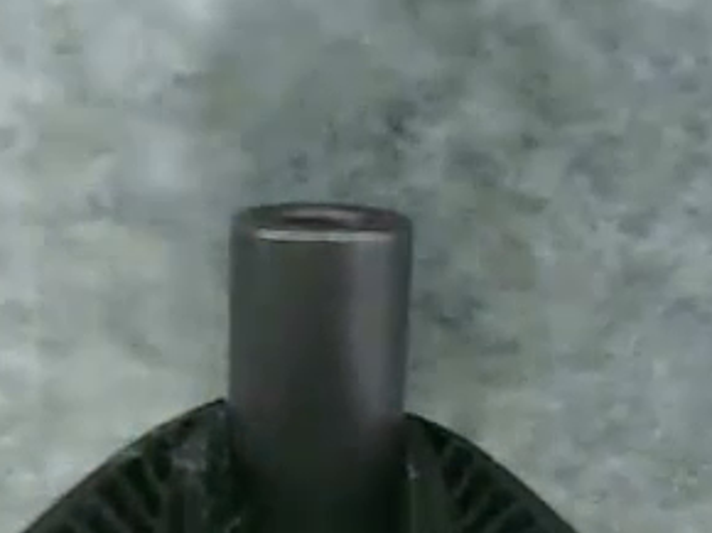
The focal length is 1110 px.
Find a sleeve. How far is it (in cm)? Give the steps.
Location: (317, 377)
Endpoints: (229, 385), (404, 388)
Apparent span = sqrt((404 - 229)^2 + (388 - 385)^2) = 175 px
Physical span: about 1.8 cm
Distance from the camera = focal length * physical span / apparent span = 1110 * 1.8 / 175 = 11.4 cm
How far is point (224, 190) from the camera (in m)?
0.12
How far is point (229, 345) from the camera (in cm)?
11.8
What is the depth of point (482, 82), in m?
0.12
